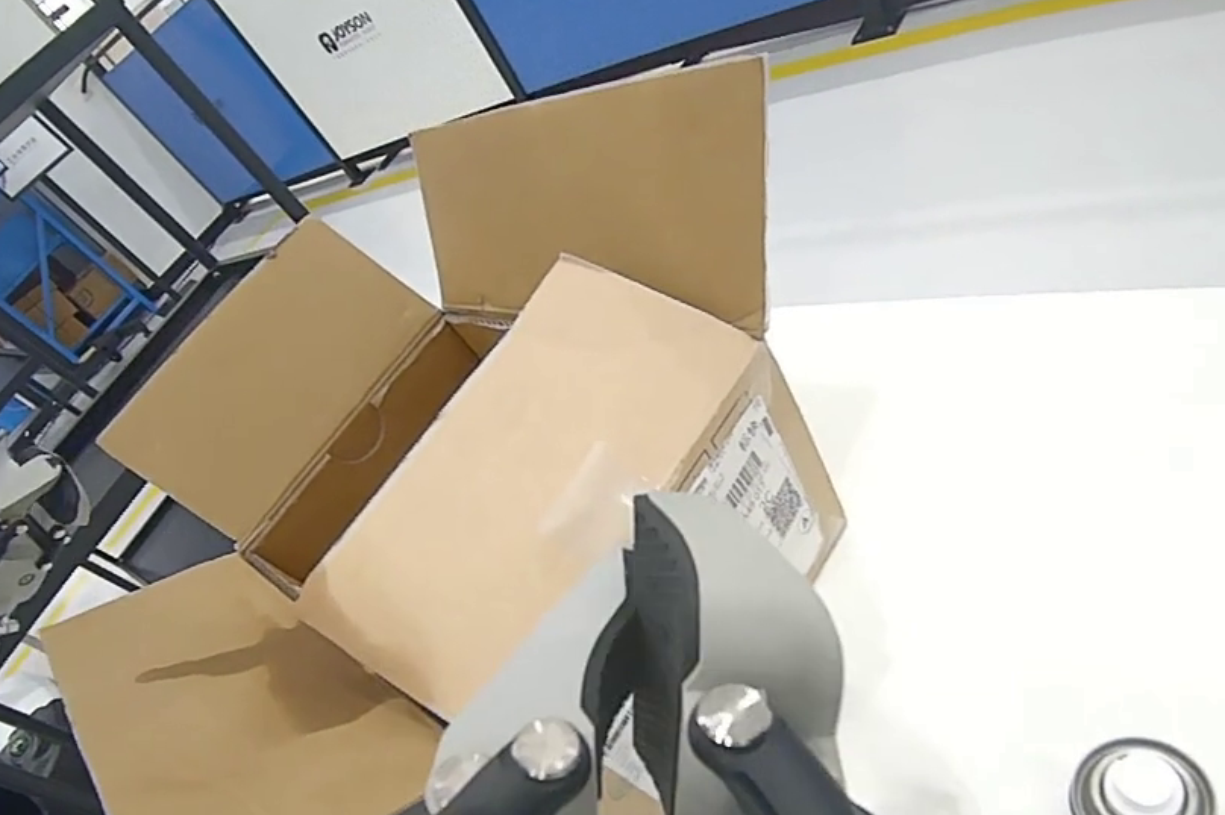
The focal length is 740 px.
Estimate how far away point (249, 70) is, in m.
3.326
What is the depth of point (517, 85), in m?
2.841
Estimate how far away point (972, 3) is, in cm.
202.7
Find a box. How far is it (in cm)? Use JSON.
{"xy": [363, 432], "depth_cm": 55.5}
